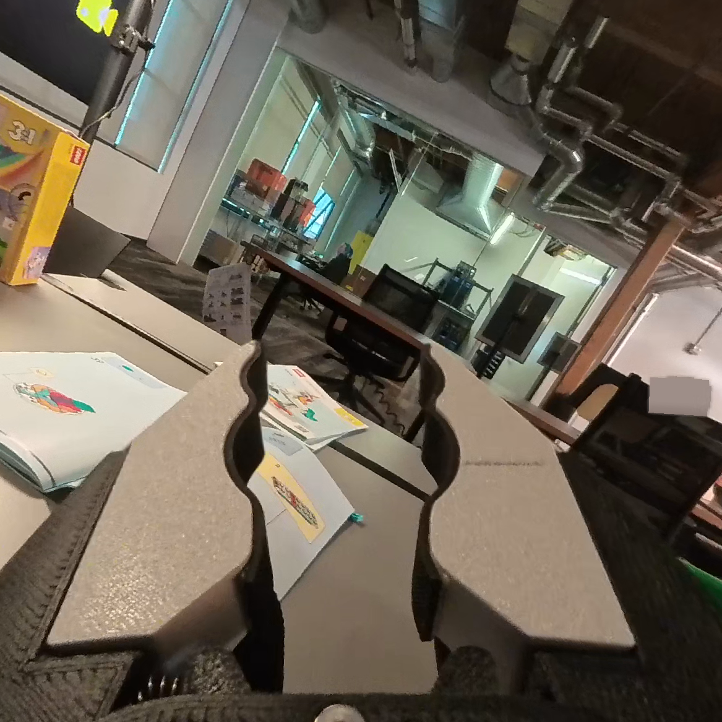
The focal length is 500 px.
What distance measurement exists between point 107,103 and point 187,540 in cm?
89.2

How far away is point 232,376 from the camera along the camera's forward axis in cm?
11.5

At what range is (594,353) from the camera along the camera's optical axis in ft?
15.994

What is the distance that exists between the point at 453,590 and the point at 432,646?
0.771ft

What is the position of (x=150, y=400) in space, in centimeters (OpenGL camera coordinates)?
(-15.2, -3.1, -35.4)

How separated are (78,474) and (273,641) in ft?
0.419

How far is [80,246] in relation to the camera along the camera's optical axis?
600mm

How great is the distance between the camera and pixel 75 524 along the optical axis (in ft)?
0.250

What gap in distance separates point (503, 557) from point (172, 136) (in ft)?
19.056

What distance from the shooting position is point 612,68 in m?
4.134

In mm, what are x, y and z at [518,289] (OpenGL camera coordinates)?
(655, 284, -2123)

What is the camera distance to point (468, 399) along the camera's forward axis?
10.8 centimetres

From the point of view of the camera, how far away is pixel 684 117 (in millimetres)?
4318

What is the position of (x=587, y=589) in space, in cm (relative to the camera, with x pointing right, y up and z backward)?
(3.1, -3.2, -6.8)

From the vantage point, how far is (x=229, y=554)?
0.235 ft

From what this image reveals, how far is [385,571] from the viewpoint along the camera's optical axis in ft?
1.024
